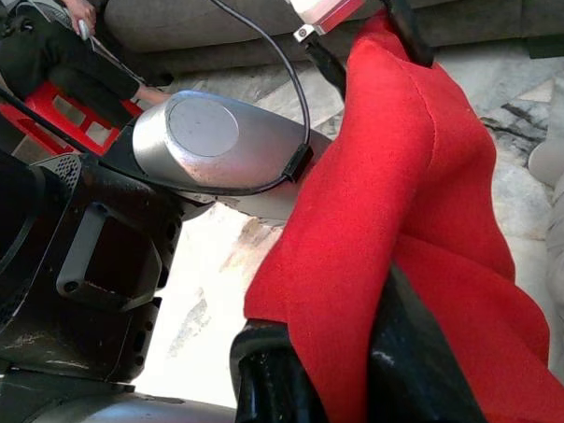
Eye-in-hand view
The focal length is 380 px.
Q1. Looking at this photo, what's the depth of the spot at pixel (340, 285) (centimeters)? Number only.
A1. 5.9

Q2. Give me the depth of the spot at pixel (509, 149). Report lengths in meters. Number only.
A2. 0.854

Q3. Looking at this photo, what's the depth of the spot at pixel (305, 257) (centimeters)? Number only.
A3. 6.3

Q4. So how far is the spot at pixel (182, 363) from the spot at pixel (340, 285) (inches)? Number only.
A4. 42.2

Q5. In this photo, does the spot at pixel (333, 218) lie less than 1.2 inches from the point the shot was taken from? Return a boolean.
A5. false

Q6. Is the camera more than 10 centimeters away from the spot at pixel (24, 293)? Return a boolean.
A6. true

